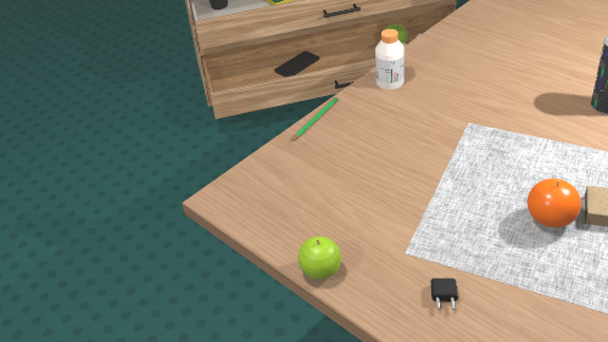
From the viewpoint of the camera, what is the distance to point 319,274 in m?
0.981

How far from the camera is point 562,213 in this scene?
39.75 inches

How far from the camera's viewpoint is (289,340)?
168.4cm

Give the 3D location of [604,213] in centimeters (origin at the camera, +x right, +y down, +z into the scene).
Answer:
(42.6, 6.0, 103.5)

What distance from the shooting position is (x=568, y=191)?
101.5cm

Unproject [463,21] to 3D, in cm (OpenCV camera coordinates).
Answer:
(33.8, -31.9, 151.2)

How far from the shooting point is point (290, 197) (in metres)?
1.142

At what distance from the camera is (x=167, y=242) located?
1.951 meters

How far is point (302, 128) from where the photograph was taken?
1264 millimetres

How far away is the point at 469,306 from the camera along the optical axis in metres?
0.959

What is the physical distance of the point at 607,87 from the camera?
47.34 inches

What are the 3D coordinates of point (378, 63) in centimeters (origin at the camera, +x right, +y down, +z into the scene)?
(13.8, -20.1, 132.2)
